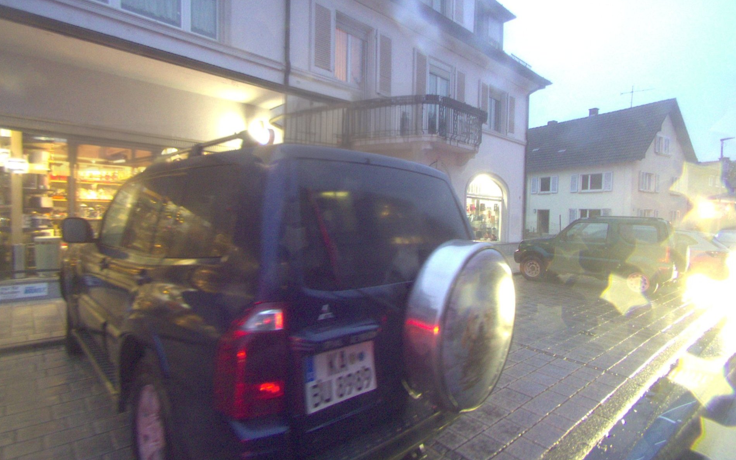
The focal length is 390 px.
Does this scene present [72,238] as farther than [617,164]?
No

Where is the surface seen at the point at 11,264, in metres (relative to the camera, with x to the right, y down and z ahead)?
(-5.53, 0.52, 5.88)

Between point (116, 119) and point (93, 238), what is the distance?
3.92 m

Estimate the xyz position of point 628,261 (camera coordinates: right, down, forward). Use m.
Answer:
(5.71, 0.67, 8.58)

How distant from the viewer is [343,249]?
2.73m

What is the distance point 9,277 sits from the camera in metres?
5.65

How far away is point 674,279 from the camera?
868 cm

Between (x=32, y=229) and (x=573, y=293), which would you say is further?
(x=573, y=293)

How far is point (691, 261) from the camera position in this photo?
8265 millimetres

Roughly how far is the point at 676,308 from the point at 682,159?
2887 centimetres

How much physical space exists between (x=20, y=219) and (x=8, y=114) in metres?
1.54

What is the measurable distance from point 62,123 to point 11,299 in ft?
8.53

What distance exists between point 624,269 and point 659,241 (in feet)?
3.00

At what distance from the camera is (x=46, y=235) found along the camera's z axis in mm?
6076

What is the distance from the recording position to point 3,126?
5.42m

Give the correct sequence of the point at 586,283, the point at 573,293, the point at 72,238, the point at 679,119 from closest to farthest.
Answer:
the point at 72,238 → the point at 573,293 → the point at 586,283 → the point at 679,119

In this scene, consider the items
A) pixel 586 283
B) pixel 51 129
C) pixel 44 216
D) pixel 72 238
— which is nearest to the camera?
pixel 72 238

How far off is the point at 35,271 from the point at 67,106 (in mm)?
2479

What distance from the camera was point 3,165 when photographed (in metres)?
5.75

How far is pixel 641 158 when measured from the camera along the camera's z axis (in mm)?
25859

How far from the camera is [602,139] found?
28.9 meters

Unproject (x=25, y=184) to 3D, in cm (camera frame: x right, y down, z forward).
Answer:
(-539, -70, 596)
